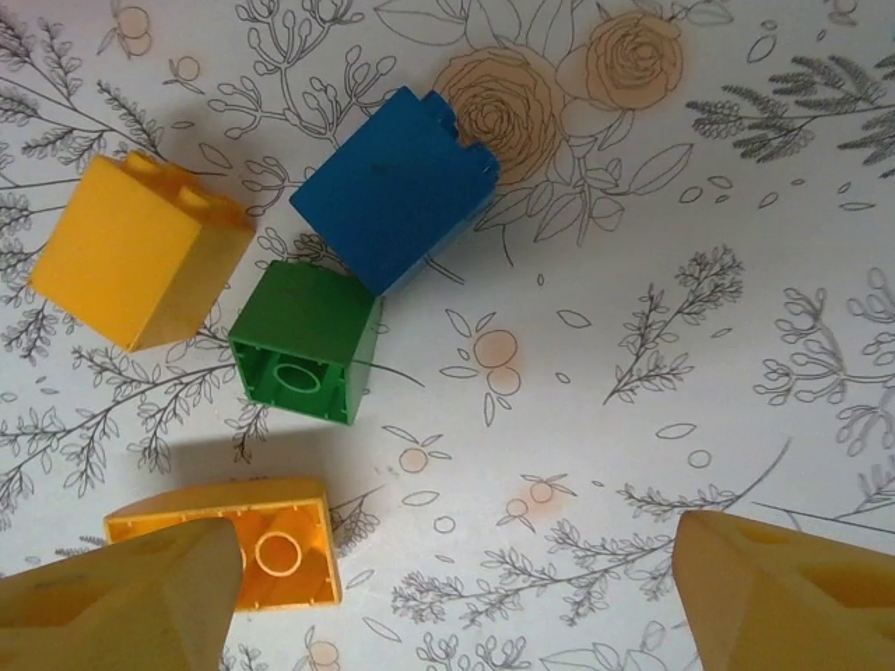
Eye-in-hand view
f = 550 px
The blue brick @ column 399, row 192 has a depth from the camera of 127 mm.
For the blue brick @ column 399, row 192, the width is 39 mm.
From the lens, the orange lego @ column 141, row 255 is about 132 mm away.
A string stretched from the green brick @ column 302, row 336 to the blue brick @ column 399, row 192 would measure 43 mm.
